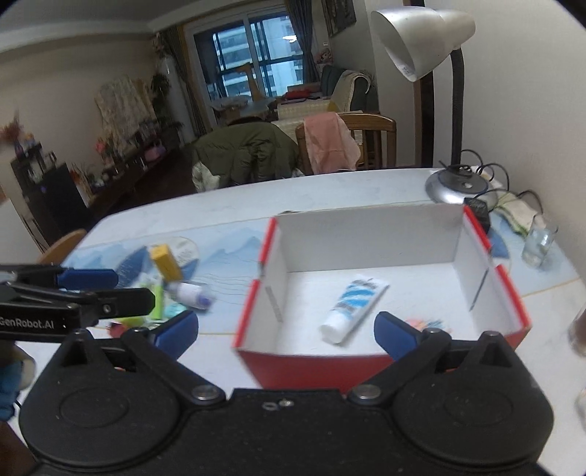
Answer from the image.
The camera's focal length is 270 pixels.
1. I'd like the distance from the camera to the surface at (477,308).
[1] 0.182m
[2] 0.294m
[2] 0.294m
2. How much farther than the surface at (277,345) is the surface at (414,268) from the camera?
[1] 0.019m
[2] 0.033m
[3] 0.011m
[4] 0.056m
[4] 0.056m
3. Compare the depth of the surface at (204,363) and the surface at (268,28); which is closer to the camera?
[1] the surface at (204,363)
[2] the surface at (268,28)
[1] the surface at (204,363)
